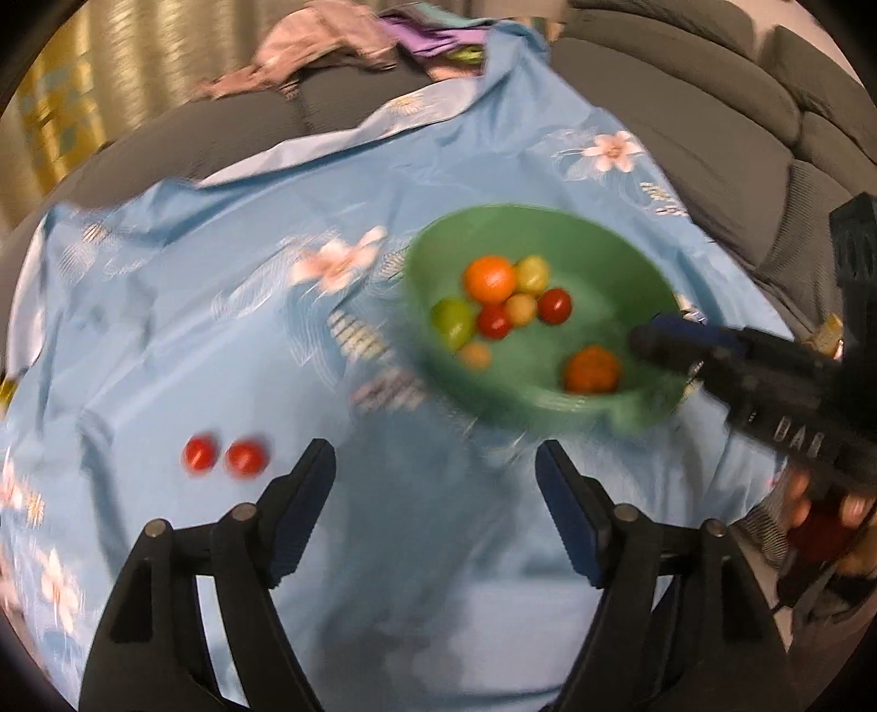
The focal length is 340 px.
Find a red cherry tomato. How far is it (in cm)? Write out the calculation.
Position in the image: (555, 305)
Edges: (542, 294), (567, 319)
Apparent size = √((567 - 542)² + (319 - 294)²) = 35 px
Physical size ≈ 2.9 cm
Distance = focal length × physical size / apparent size = 340 × 2.9 / 35 = 28.2 cm
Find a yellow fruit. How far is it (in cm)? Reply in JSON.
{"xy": [522, 305], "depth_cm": 26.7}
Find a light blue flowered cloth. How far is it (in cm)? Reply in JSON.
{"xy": [235, 305], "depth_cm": 26.3}
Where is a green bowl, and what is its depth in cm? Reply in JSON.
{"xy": [616, 290], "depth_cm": 26.5}
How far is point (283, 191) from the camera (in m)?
0.43
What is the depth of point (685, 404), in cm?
23.6
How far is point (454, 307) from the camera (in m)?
0.25
